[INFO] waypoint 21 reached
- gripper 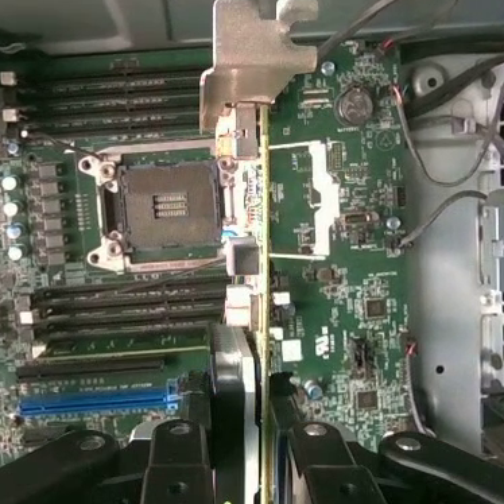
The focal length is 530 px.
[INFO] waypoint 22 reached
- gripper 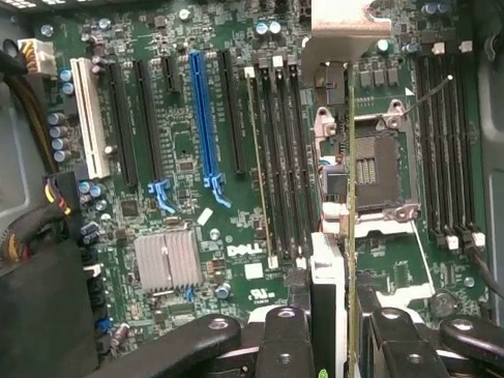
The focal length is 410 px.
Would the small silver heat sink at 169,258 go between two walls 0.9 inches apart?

No

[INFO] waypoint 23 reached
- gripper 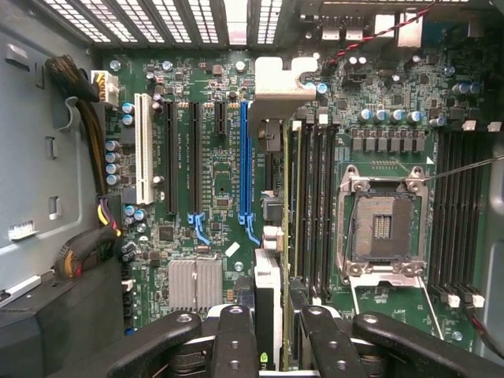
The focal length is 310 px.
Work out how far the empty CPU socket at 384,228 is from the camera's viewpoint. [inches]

10.3 inches, roughly.

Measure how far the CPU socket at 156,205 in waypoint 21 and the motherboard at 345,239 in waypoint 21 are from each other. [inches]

Straight line: 4.6 inches.

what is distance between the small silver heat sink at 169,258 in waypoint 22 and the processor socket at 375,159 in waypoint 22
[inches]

They're about 6.7 inches apart.

